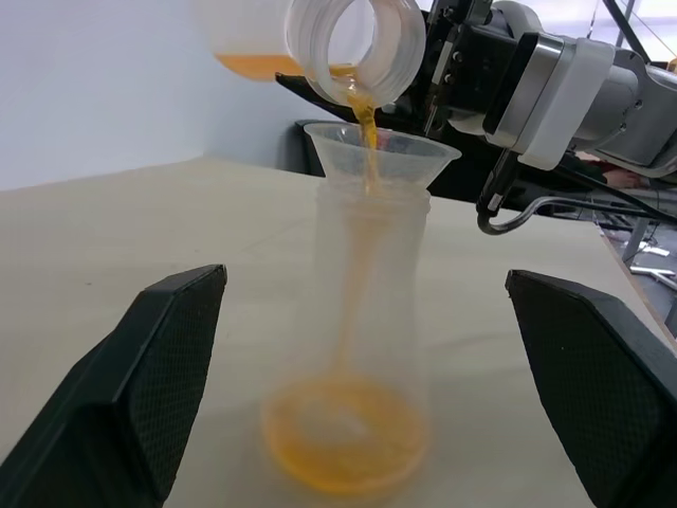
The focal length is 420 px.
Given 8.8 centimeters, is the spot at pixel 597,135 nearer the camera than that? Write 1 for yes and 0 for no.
0
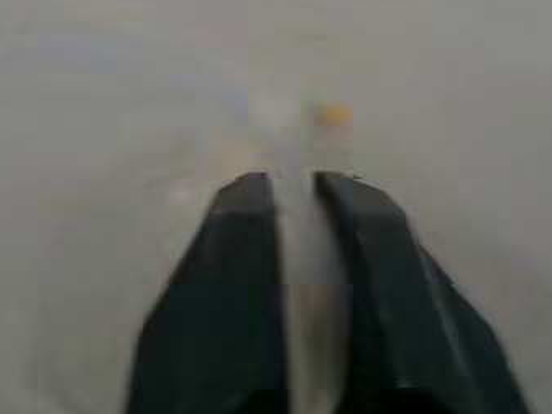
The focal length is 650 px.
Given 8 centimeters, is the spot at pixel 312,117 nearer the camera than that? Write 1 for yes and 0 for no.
0
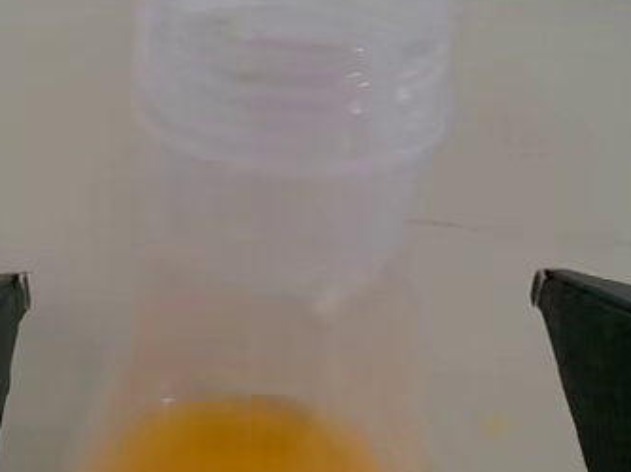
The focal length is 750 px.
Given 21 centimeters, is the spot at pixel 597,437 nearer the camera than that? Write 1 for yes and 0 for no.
1
